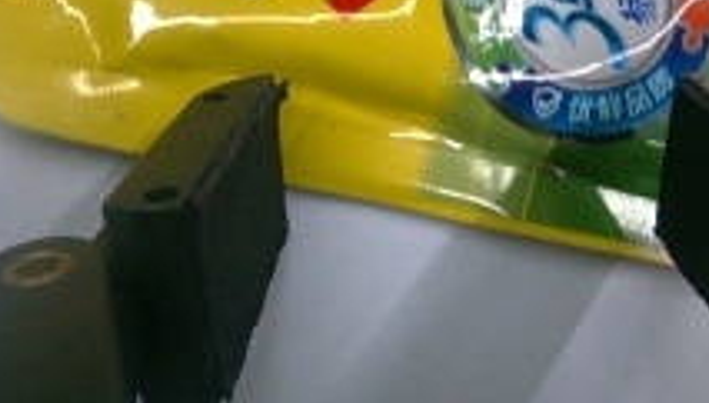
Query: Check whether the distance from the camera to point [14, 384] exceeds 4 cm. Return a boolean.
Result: True
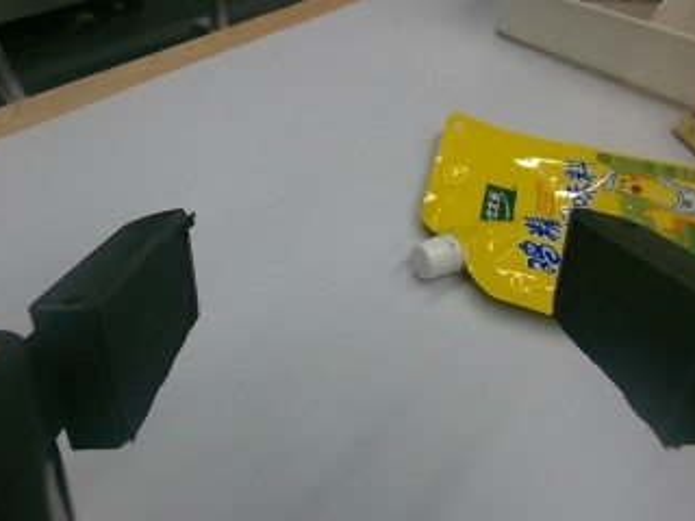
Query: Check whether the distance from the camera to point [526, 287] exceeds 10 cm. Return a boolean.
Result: True
